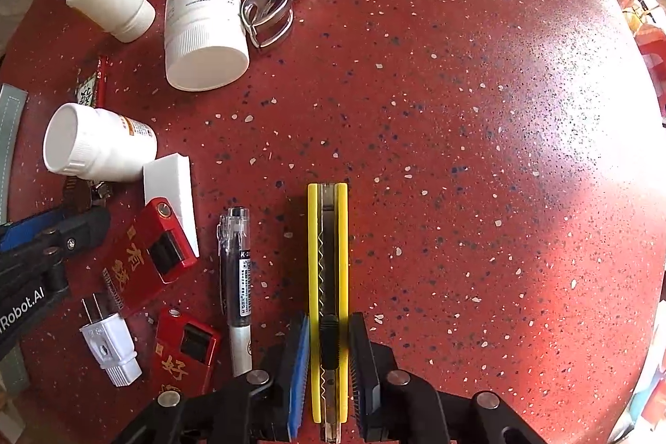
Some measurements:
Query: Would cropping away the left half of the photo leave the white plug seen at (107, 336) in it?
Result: no
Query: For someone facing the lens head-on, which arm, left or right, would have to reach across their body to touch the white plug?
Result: left
